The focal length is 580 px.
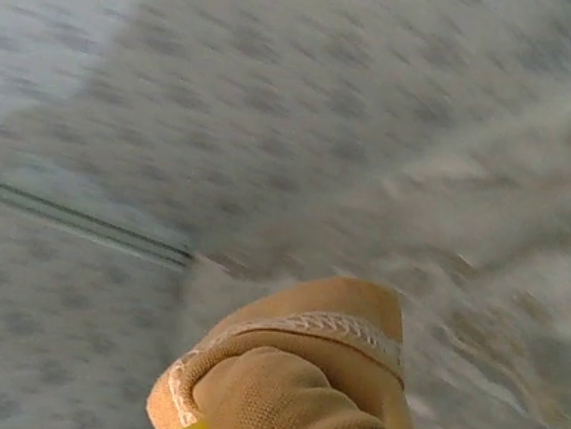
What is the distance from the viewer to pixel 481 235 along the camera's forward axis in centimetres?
55.2

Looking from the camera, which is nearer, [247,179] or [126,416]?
[247,179]

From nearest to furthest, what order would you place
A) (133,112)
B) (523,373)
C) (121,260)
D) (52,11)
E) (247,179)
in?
(523,373), (52,11), (133,112), (247,179), (121,260)

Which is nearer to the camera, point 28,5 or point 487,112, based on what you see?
point 28,5

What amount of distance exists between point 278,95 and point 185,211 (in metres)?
0.33

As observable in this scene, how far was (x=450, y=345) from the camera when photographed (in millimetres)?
534

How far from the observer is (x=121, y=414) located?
86.5 cm

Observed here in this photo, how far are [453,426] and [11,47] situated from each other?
0.55m

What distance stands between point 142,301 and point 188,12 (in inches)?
22.33

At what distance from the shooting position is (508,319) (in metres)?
0.50

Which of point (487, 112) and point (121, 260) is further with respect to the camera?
point (121, 260)

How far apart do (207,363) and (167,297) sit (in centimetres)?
91.8

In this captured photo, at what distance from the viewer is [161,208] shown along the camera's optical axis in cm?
86.9

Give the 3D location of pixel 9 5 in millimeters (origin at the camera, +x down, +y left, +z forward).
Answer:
(-191, 251, 507)

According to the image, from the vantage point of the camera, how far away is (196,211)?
869 millimetres

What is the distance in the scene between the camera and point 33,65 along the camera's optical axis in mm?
583

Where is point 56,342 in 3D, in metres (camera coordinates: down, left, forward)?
(0.190, 0.339, 0.825)

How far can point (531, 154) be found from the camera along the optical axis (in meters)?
0.54

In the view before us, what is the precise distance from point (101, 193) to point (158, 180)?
4.34 inches

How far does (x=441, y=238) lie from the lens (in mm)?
586

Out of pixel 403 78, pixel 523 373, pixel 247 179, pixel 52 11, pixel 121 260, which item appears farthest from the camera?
pixel 121 260

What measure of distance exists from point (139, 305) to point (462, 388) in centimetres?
58.2

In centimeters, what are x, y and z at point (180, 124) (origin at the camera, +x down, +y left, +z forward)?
(-10.4, 12.2, 66.2)
